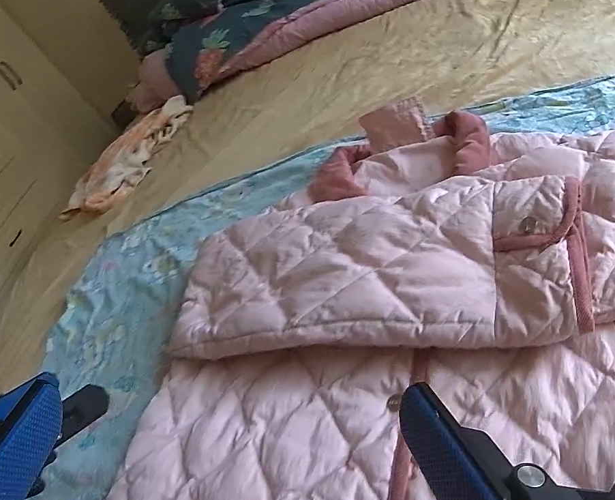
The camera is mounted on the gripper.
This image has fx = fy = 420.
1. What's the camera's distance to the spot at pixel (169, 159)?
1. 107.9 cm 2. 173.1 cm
1
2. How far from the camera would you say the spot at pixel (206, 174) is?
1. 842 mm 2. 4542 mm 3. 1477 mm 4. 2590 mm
1
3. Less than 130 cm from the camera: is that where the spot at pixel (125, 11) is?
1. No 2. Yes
1
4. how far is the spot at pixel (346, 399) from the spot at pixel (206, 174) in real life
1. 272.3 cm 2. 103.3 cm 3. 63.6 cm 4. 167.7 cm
3
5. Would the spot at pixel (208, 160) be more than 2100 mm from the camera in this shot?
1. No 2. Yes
1
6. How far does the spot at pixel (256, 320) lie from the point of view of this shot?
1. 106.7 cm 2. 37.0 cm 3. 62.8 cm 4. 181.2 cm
2
